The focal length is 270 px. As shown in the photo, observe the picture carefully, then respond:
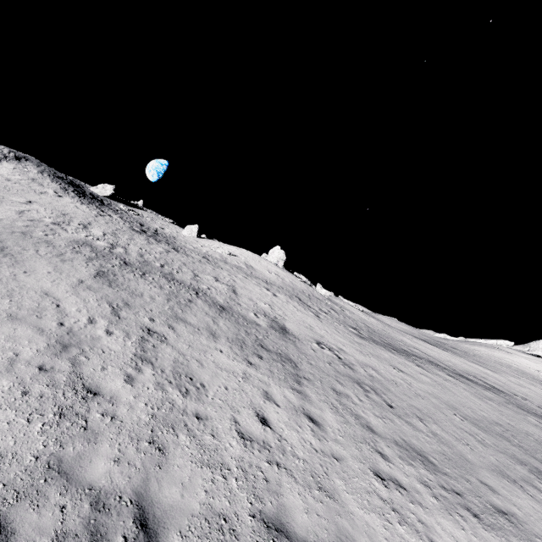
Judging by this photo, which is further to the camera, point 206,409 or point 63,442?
point 206,409

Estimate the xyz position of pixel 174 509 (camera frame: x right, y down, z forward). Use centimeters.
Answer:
(-175, 431, 489)

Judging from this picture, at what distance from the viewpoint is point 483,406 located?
17703 millimetres

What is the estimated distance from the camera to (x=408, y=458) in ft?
29.9

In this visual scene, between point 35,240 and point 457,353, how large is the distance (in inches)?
2047

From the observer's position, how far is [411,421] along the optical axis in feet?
38.7

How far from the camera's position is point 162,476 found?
540 cm

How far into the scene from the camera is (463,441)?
465 inches

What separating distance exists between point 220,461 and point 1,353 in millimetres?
6066

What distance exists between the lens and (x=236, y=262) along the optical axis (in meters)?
36.1

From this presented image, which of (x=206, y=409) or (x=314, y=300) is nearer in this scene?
(x=206, y=409)

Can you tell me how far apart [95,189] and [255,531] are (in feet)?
169

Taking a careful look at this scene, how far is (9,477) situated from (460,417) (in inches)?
703

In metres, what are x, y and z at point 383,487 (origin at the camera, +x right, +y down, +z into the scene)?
(3.07, 5.91, 7.40)

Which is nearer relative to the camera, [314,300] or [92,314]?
[92,314]

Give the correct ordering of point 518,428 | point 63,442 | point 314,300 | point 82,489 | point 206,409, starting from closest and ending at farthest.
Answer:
point 82,489 → point 63,442 → point 206,409 → point 518,428 → point 314,300

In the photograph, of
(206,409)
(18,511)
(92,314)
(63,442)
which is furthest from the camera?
(92,314)

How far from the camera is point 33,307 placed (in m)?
9.22

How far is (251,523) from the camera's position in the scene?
5168 mm

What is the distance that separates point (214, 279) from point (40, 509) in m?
19.5

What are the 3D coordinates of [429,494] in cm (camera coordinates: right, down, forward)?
(459, 645, 783)

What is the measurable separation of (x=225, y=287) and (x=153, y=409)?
15.3 metres

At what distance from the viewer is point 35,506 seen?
413 centimetres
